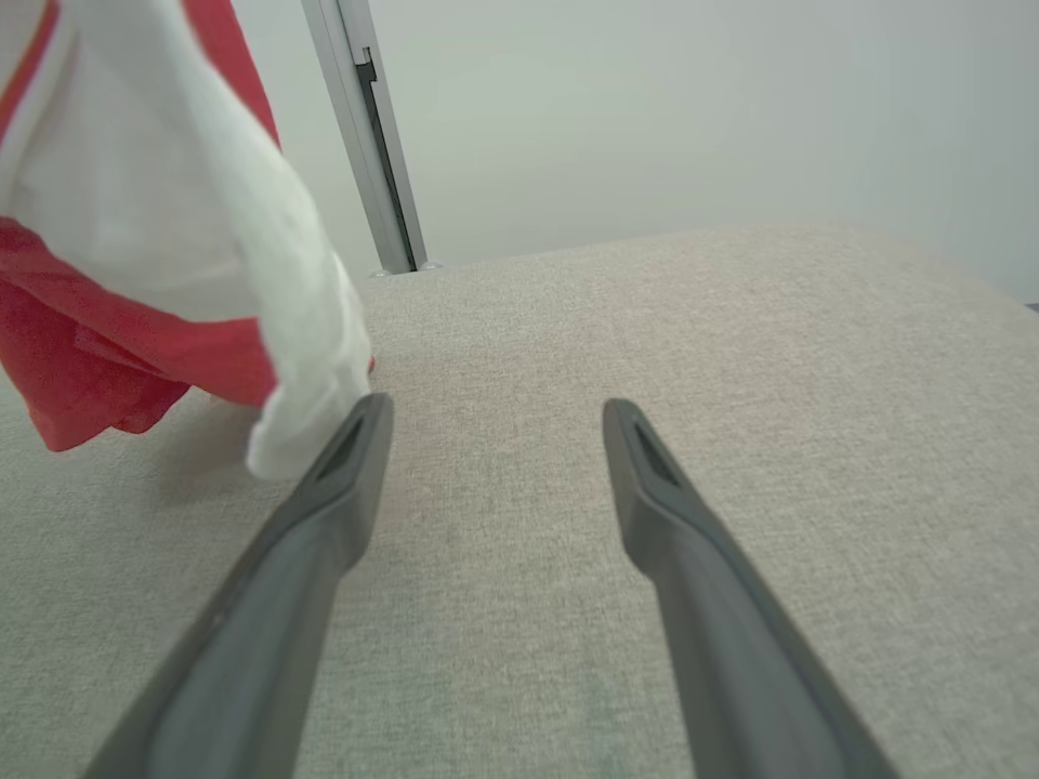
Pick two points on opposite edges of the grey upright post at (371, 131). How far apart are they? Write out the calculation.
True span ≈ 6.8 cm
Endpoints: (343, 139), (396, 125)
Apparent span = √((396 - 343)² + (139 - 125)²) = 55 px
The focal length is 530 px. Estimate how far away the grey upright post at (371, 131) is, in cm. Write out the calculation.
Distance from the camera = focal length × true span / apparent span = 530 × 6.8 / 55 = 65.5 cm
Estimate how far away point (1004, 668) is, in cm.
15.0
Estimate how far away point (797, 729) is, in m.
0.053
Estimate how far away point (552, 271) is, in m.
0.395
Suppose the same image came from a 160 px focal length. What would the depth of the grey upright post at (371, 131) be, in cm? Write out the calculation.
Distance from the camera = focal length × true span / apparent span = 160 × 6.8 / 55 = 19.8 cm
